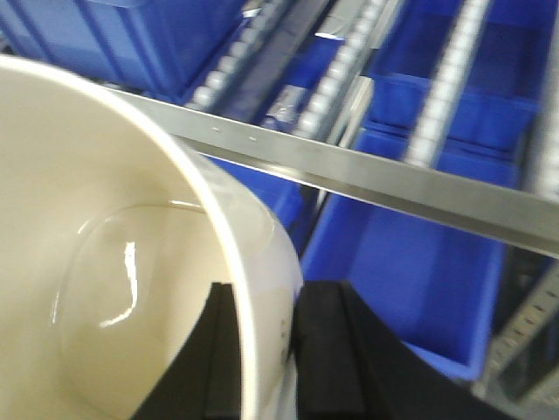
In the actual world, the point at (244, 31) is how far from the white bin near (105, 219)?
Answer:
59 centimeters
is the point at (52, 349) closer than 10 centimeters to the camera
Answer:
No
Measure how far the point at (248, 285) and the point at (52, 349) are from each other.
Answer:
13 centimeters
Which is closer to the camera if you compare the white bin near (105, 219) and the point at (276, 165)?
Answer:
The white bin near (105, 219)
